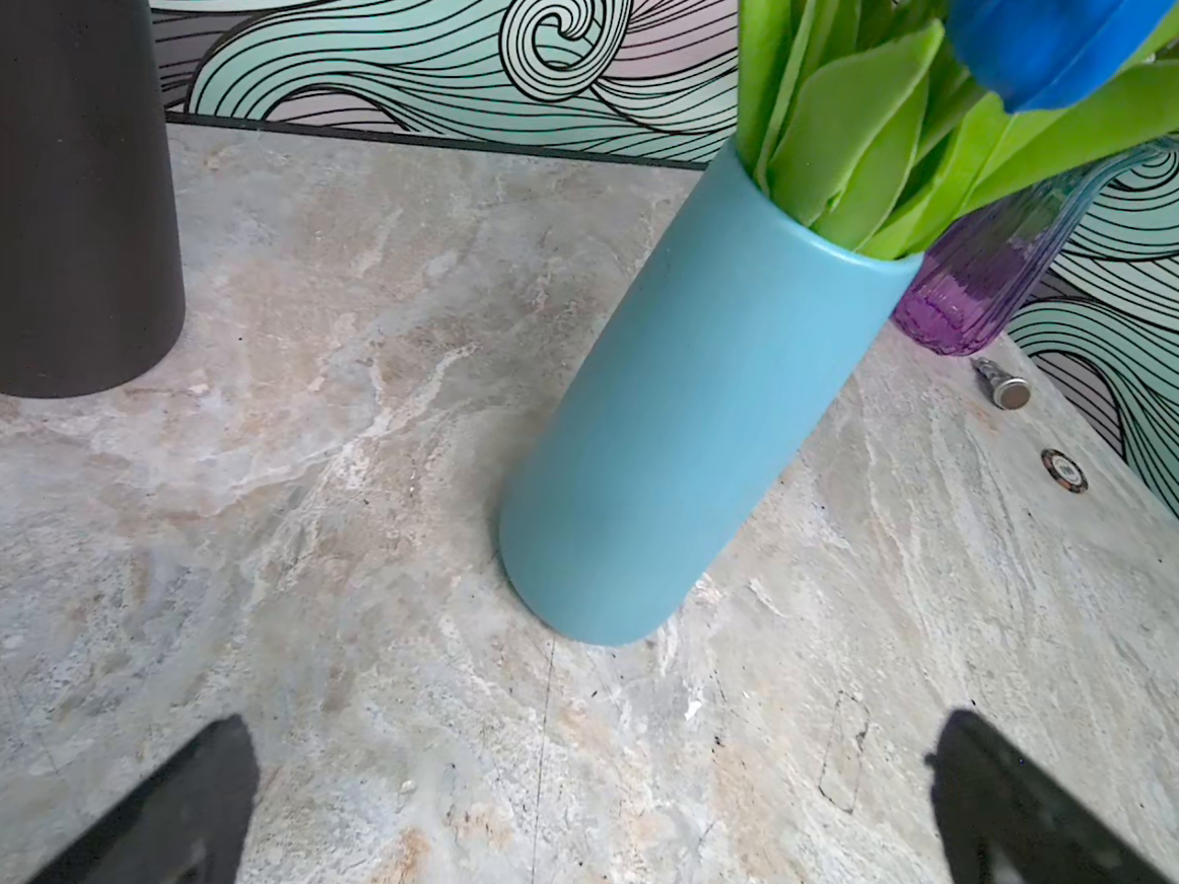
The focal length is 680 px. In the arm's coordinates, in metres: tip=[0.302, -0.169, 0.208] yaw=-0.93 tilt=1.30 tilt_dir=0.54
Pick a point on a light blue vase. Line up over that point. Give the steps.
Light blue vase: pixel (686, 413)
Spot straight below the gripper: below the image
Offset right in the image ≈ 0.057 m
Offset up in the image ≈ 0.123 m
Image right, in the arm's axes = (cos(yaw), sin(yaw)) = (cos(-0.93), sin(-0.93)) = (0.598, -0.802)
Image up, in the arm's axes = (-sin(yaw), cos(yaw)) = (0.802, 0.598)
Move = offset right × image right + offset up × image up = 0.057 × (0.598, -0.802) + 0.123 × (0.802, 0.598) = (0.133, 0.028) m
Goal = tip + move = (0.302, -0.169) + (0.133, 0.028) = (0.435, -0.141) m
Distance to move = √(0.133² + 0.028²) = 0.136 m
Lined up already (within 0.02 m)? 0.136 ≥ 0.02, so no
